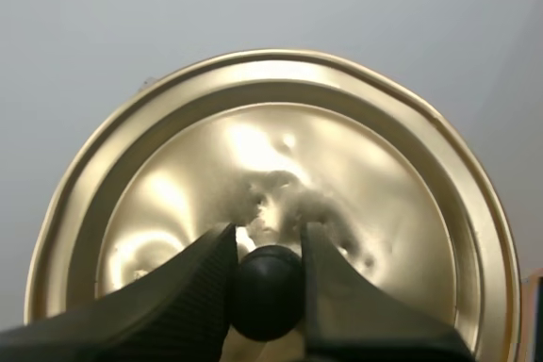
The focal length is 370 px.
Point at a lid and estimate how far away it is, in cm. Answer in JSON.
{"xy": [269, 141], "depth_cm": 14.1}
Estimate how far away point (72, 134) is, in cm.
38.2
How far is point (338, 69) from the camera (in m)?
0.135
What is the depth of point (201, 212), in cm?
13.3
